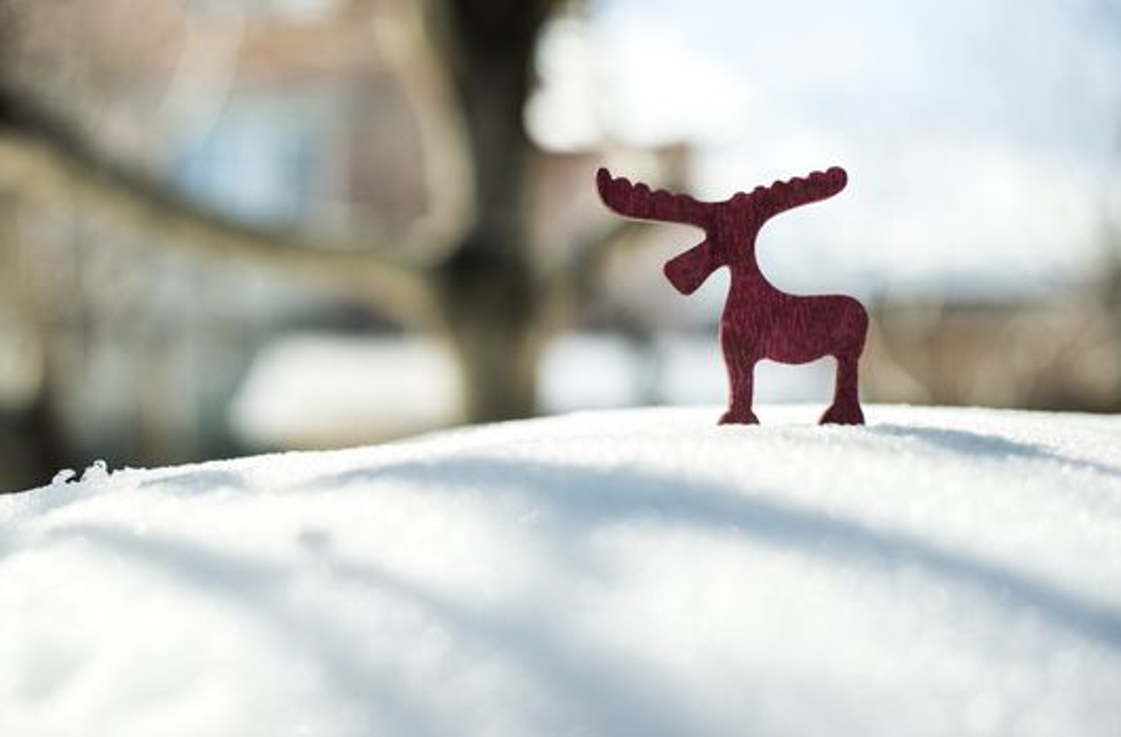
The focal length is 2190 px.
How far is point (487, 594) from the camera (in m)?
0.387
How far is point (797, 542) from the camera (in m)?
0.399
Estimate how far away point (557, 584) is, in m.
0.387
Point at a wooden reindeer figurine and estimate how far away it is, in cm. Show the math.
Location: (751, 289)
Endpoints: (605, 169), (862, 422)
Apparent size = √((862 − 605)² + (422 − 169)²) = 361 px
Actual size ≈ 8.5 cm
Distance = focal length × actual size / apparent size = 2190 × 8.5 / 361 = 51.6 cm
